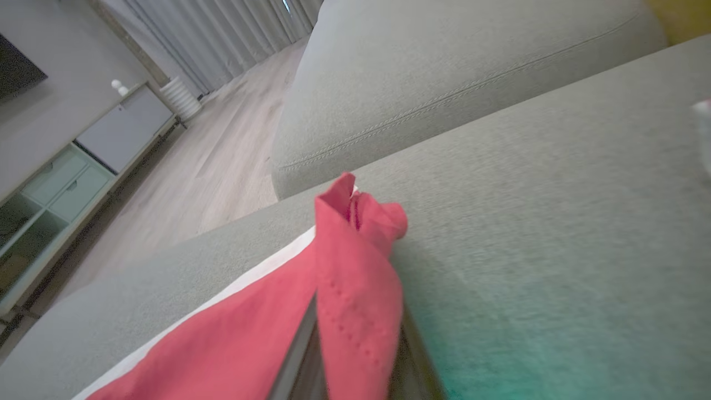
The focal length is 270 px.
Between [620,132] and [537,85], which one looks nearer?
[620,132]

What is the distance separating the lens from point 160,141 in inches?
107.22

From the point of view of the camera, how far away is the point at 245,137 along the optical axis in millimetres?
1640

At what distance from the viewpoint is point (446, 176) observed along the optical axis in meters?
0.184

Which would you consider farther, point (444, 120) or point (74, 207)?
point (74, 207)

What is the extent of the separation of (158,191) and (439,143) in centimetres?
202.5

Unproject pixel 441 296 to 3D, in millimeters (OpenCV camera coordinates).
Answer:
(39, 34, 125)

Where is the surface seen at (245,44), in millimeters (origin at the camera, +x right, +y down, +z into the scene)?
(-1221, -1963, 2967)

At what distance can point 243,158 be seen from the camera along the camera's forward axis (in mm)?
1433

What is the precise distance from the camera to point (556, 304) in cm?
10.4

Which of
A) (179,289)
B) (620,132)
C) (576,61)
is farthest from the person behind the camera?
(576,61)

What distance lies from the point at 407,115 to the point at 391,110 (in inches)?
0.89

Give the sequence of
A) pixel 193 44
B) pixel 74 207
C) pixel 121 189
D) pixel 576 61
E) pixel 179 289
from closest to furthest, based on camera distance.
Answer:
pixel 179 289 < pixel 576 61 < pixel 74 207 < pixel 121 189 < pixel 193 44

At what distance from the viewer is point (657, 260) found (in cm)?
9.8

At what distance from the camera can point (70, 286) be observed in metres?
1.422

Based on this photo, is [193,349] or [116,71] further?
[116,71]

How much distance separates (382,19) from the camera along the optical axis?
1.767ft

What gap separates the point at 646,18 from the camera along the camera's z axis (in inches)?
11.17

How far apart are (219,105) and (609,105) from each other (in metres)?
2.987

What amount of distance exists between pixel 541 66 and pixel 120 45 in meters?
3.579

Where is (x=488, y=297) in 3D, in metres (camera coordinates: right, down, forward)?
(0.057, 0.032, 0.116)

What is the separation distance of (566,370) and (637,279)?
0.146ft

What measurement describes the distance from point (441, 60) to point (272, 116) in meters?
1.496
